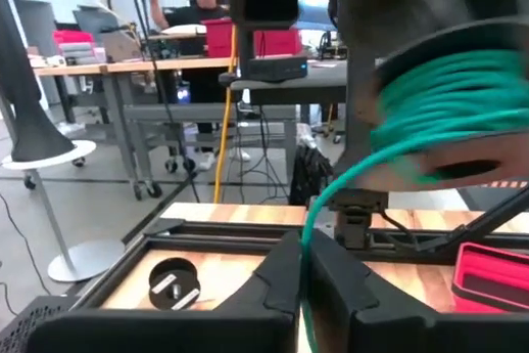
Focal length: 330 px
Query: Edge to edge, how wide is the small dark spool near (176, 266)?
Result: Approximately 7.0 centimeters
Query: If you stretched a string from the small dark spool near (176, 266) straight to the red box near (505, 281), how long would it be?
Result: Approximately 45.3 centimeters
